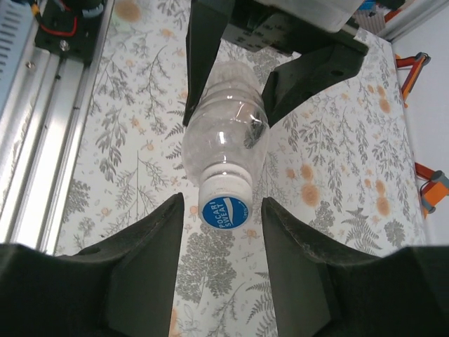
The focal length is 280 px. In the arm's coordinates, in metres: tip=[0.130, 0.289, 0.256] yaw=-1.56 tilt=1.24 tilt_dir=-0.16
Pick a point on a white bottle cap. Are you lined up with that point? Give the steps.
White bottle cap: pixel (224, 206)
Going straight down, the gripper lands at: (222, 202)
Error right in the image ≈ 0.000 m
Error up in the image ≈ -0.002 m
Image right, in the arm's axes = (cos(yaw), sin(yaw)) = (cos(-1.56), sin(-1.56)) = (0.011, -1.000)
Image up, in the arm's axes = (-sin(yaw), cos(yaw)) = (1.000, 0.011)
Move = error right × image right + error up × image up = 0.000 × (0.011, -1.000) + (-0.002) × (1.000, 0.011) = (-0.002, 0.000) m
New position = tip + move = (0.130, 0.289) + (-0.002, 0.000) = (0.128, 0.289) m
Distance to move = √((-0.002)² + 0.000²) = 0.002 m
Lined up (within 0.02 m)? 0.002 < 0.02, so yes
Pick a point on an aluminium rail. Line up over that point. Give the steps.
Aluminium rail: pixel (42, 119)
Going straight down, the gripper lands at: (222, 202)
Error right in the image ≈ -0.140 m
Error up in the image ≈ 0.141 m
Image right, in the arm's axes = (cos(yaw), sin(yaw)) = (cos(-1.56), sin(-1.56)) = (0.011, -1.000)
Image up, in the arm's axes = (-sin(yaw), cos(yaw)) = (1.000, 0.011)
Move = error right × image right + error up × image up = -0.140 × (0.011, -1.000) + 0.141 × (1.000, 0.011) = (0.139, 0.142) m
New position = tip + move = (0.130, 0.289) + (0.139, 0.142) = (0.269, 0.431) m
Distance to move = √(0.139² + 0.142²) = 0.199 m
Lined up already (within 0.02 m)? 0.199 ≥ 0.02, so no
